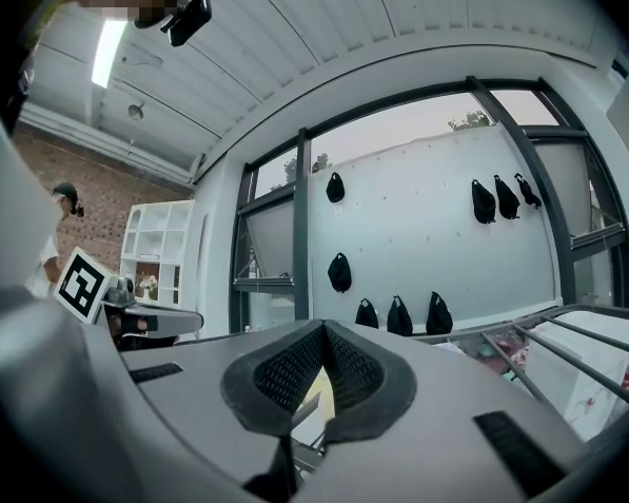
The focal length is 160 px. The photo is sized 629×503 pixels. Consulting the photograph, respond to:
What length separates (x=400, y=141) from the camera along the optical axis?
92.1 cm

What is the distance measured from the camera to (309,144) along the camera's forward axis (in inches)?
53.35

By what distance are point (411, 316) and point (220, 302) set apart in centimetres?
160.8

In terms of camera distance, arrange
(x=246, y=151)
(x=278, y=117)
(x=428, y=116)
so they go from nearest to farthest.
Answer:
(x=428, y=116) < (x=278, y=117) < (x=246, y=151)

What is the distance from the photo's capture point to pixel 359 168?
105.9cm

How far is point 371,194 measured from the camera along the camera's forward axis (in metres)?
0.988

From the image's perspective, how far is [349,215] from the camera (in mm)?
1057

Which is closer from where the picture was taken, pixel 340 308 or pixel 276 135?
pixel 340 308

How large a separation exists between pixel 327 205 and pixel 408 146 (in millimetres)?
736

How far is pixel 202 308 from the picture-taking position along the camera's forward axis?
1322 mm

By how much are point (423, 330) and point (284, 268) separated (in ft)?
3.511

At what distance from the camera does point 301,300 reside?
3.509 ft

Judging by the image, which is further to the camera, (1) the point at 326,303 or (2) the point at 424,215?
(1) the point at 326,303

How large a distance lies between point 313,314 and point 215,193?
5.320 ft

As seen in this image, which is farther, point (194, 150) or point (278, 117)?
point (194, 150)

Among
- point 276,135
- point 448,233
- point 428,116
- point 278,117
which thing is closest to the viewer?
point 448,233

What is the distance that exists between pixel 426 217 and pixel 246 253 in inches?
65.14

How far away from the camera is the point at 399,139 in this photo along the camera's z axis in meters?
0.926

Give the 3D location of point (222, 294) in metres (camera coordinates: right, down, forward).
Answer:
(-0.915, 0.439, 1.472)

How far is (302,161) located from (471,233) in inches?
52.15

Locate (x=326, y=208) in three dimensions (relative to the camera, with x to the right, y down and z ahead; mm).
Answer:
(86, -325, 1168)

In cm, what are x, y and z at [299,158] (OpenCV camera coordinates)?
(-13.7, -81.7, 127.9)

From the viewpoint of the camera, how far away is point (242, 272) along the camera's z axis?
1.610 metres
